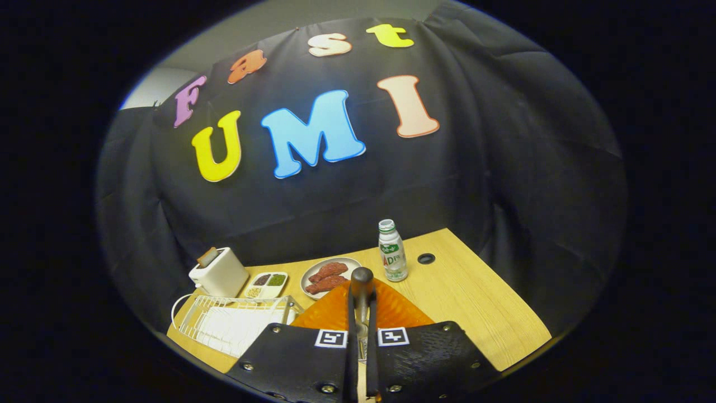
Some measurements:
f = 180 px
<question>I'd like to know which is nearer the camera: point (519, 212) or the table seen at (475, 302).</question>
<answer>The table seen at (475, 302)</answer>
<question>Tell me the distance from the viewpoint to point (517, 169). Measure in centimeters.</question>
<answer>~44.7 cm</answer>
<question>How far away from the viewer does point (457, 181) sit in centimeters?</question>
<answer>~64.4 cm</answer>
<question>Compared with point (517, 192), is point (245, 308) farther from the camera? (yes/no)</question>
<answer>No</answer>
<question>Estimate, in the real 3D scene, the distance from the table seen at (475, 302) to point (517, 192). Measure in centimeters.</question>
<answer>~45.8 cm</answer>
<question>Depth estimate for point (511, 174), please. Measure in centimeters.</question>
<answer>~47.8 cm</answer>
